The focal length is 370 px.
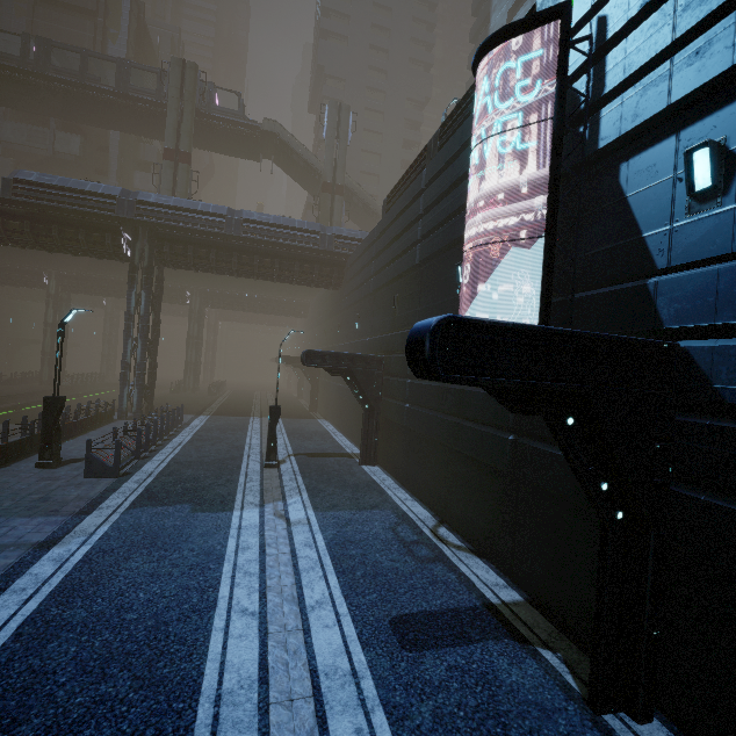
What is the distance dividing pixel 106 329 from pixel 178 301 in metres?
19.5

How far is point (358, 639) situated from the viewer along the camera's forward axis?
5932 mm

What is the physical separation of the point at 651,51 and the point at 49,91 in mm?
45903

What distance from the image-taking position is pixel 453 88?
3033 inches

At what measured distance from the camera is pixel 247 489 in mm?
12385

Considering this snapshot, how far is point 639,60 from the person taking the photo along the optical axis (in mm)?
5762

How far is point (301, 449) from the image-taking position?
18676 millimetres

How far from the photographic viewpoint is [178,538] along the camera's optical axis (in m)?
8.73

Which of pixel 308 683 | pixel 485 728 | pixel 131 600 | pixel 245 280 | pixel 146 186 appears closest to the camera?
pixel 485 728

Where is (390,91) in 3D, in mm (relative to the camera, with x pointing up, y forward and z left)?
(39844, 53311, -3260)

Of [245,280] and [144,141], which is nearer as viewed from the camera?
[245,280]

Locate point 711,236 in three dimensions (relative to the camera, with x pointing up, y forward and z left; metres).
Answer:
(1.72, 4.84, -4.46)

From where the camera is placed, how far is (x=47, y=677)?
15.8 ft

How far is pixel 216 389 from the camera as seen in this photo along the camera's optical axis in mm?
41270

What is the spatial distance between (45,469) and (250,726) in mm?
12863

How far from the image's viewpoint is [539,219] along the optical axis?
796cm

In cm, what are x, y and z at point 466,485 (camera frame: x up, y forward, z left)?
(-314, 992, -261)

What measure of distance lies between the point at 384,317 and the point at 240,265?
12.5 meters

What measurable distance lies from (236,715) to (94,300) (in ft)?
202

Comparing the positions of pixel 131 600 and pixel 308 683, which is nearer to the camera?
pixel 308 683

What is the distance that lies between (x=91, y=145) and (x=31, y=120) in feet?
16.8

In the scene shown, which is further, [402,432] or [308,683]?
[402,432]

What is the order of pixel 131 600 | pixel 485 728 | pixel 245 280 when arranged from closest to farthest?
pixel 485 728, pixel 131 600, pixel 245 280
